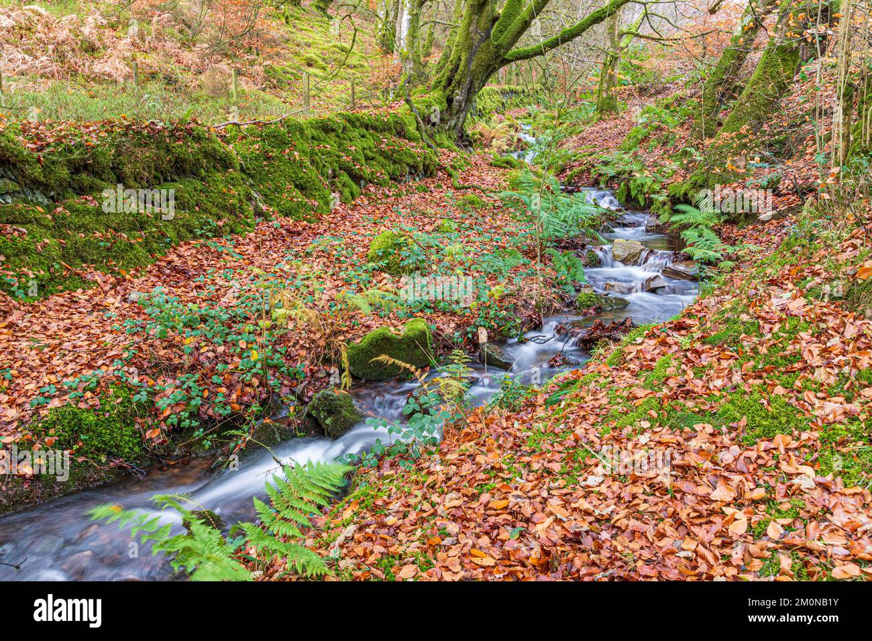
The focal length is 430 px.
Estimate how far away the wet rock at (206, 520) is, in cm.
379.3
